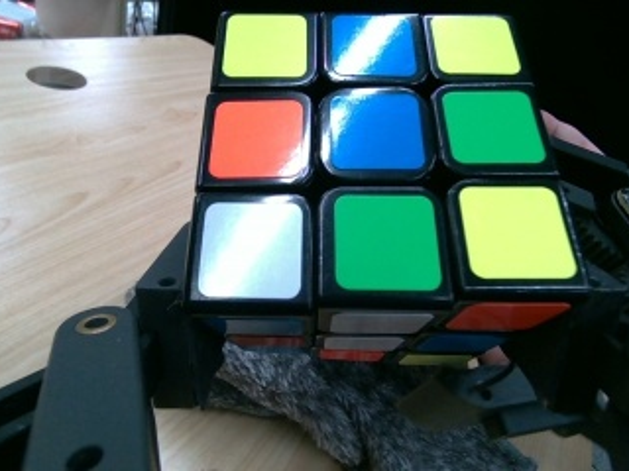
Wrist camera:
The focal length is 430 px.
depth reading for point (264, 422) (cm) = 20.6
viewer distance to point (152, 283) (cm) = 7.7
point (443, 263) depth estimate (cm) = 6.9
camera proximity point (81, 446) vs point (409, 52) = point (81, 446)
